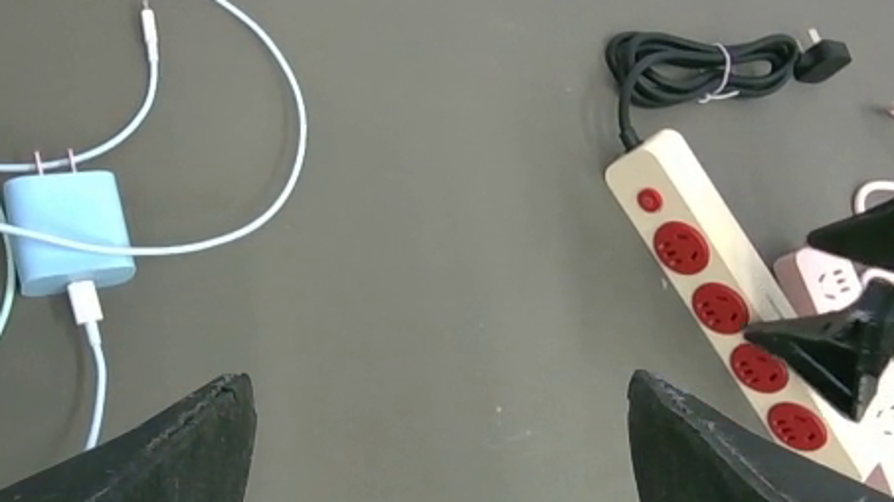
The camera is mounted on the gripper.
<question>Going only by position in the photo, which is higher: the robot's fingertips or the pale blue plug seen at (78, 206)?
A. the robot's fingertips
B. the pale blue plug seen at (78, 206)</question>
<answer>B.</answer>
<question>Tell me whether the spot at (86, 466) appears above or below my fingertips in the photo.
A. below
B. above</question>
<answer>A.</answer>
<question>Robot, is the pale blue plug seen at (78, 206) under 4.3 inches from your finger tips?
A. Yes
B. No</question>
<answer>B.</answer>
